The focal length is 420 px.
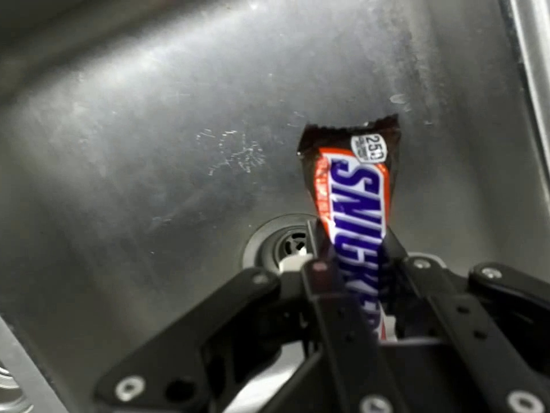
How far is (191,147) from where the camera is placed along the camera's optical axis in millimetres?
369

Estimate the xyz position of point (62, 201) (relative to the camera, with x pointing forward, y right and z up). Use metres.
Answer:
(0.379, -0.194, 0.004)

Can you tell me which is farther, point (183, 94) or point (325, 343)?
point (183, 94)

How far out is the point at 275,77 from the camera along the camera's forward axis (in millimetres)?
345

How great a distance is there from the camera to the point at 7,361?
0.29 meters

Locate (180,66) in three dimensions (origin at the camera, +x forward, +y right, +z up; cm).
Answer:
(34.5, -7.9, 11.6)

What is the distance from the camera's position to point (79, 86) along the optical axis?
35.4 centimetres

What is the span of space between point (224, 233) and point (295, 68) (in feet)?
0.53

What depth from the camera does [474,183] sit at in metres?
0.35

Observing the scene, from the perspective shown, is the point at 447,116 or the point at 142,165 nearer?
the point at 447,116

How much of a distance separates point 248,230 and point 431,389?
12.56 inches

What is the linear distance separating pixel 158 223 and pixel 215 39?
174mm

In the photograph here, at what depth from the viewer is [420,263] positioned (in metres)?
0.13

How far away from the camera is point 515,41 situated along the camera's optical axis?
21.6 centimetres

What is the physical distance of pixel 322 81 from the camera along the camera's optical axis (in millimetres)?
343

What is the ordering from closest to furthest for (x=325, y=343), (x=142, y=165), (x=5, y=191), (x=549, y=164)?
(x=325, y=343), (x=549, y=164), (x=5, y=191), (x=142, y=165)

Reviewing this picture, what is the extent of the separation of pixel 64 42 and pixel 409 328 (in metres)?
0.34

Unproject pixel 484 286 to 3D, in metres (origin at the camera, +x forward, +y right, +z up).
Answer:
(0.117, 0.058, -0.022)

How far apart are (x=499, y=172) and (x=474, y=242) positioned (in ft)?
0.32

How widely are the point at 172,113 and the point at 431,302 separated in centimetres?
30.5

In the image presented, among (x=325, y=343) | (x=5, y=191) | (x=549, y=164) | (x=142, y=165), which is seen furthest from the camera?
(x=142, y=165)

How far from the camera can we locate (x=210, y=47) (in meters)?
0.34
